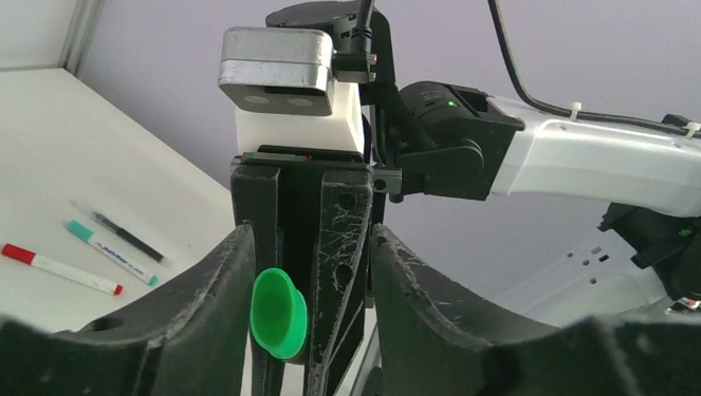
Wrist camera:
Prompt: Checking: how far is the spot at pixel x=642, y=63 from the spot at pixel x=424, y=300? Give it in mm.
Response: About 695 mm

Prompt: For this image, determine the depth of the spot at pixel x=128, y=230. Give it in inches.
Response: About 21.9 in

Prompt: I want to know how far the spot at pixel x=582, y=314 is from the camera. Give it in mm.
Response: About 408 mm

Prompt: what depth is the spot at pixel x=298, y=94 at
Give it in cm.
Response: About 17.1 cm

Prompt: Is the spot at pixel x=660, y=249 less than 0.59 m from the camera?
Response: Yes

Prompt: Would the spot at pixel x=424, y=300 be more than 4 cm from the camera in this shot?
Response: Yes

